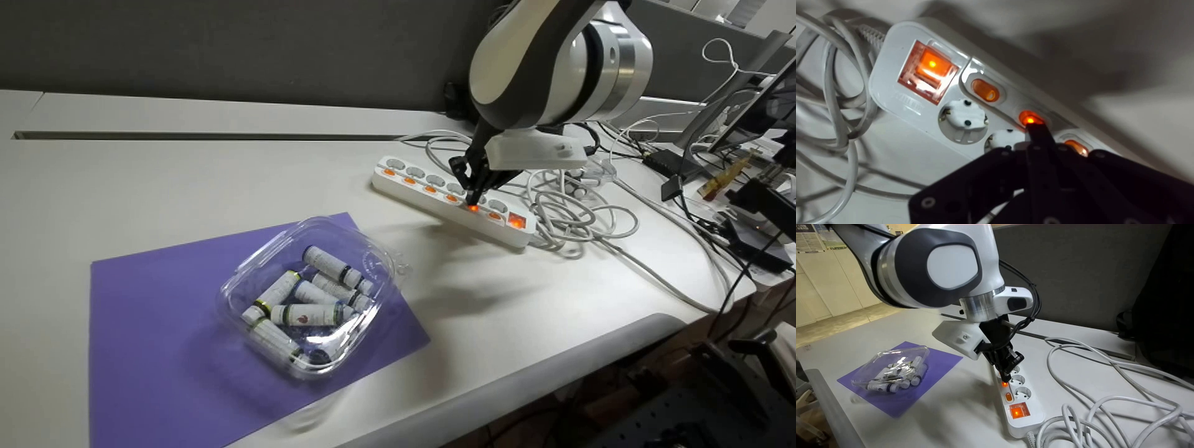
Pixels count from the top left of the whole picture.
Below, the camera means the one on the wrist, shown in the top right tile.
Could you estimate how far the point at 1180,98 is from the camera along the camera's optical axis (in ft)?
0.62

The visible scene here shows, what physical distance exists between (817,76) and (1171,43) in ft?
0.99

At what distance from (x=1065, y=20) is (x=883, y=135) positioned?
0.20m

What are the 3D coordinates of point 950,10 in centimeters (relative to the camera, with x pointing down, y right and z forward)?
(-8.0, -3.5, 17.7)

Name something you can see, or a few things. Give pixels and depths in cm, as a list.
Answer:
- end slot switch (985, 90): 15.6 cm
- large main switch (932, 65): 15.3 cm

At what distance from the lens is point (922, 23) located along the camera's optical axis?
0.473 ft

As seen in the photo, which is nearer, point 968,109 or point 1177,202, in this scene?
point 1177,202

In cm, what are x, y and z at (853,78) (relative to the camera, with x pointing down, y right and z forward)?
(-3.2, -13.1, 21.0)

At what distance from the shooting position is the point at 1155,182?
0.10 meters

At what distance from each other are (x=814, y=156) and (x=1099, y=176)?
0.962ft

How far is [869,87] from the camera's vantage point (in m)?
0.17

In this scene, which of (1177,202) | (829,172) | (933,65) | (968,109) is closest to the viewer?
(1177,202)

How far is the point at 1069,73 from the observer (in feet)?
0.62

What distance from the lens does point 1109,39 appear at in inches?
6.89

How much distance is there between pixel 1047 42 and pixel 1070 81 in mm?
38

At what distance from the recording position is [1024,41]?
182 millimetres

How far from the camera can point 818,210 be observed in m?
0.30

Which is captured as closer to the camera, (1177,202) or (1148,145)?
(1177,202)
